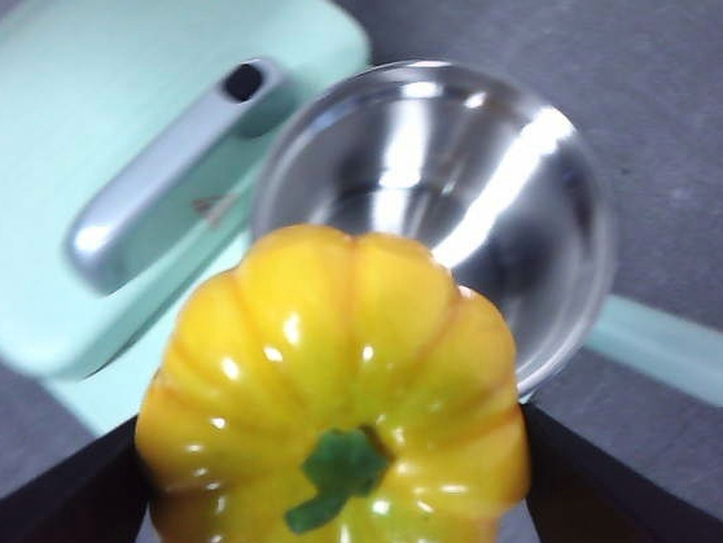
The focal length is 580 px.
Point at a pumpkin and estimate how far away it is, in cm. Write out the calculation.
Location: (331, 419)
Edge pixels: (140, 413), (520, 413)
Size in the image = 520 − 140 = 380 px
Actual size ≈ 7.2 cm
Distance from the camera = focal length × actual size / size in the image = 580 × 7.2 / 380 = 11.0 cm
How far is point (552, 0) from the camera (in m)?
0.446
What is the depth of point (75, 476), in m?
0.093
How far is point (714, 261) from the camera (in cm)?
39.7
